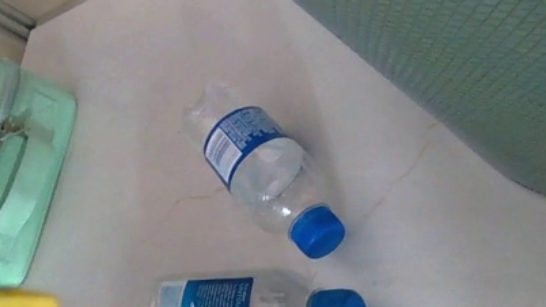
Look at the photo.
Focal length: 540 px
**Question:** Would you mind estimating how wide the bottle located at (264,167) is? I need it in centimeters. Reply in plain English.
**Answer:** Just about 5.2 cm.

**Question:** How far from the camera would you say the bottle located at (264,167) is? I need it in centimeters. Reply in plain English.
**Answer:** Somewhere near 34.0 cm.

